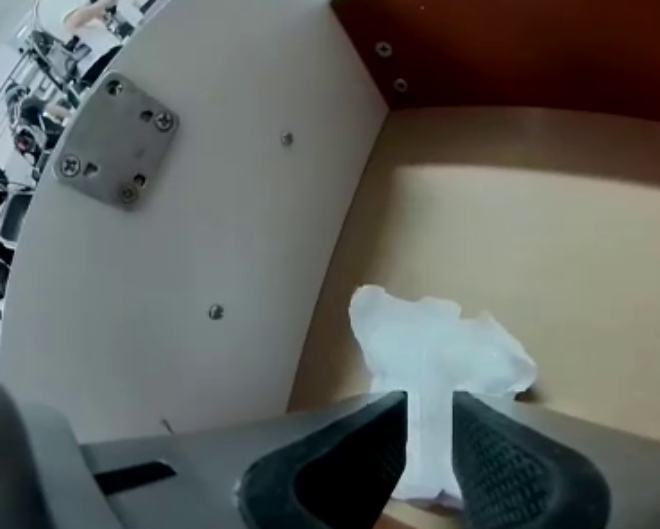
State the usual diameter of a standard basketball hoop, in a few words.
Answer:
About 18 inches (46 cm)
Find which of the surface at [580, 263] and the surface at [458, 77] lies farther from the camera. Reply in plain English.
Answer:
Probably the surface at [458, 77].
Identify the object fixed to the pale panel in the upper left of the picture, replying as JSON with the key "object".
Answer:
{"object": "grey metal plate with screws"}
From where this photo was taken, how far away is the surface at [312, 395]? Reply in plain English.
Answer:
It's about 17.4 cm away.
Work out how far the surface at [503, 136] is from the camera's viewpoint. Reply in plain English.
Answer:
Estimated at 13.6 cm.
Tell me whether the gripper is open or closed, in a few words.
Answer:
Partly open
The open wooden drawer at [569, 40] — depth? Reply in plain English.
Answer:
The camera is 7.8 cm from the open wooden drawer at [569, 40].
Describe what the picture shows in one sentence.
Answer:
A gripper with two dark fingers is positioned at a crumpled, whitish, translucent item inside a box-like space with a tan base, a pale side panel and a reddish-brown wall.
